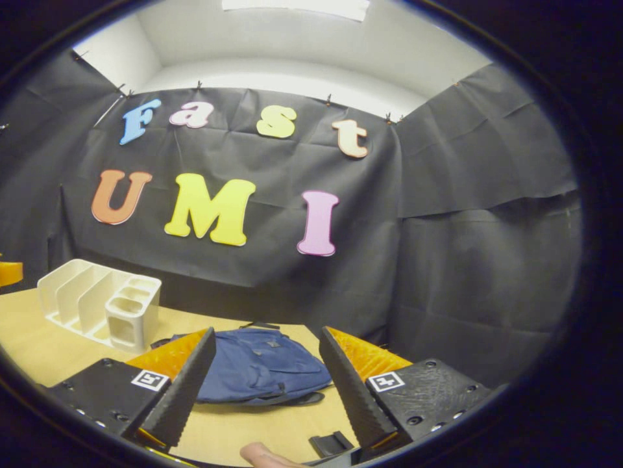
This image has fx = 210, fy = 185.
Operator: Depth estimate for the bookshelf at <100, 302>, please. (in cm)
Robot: Roughly 34 centimetres
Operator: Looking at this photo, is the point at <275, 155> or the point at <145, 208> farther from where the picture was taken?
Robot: The point at <275, 155>
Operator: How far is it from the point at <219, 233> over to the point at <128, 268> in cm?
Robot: Roughly 46 centimetres
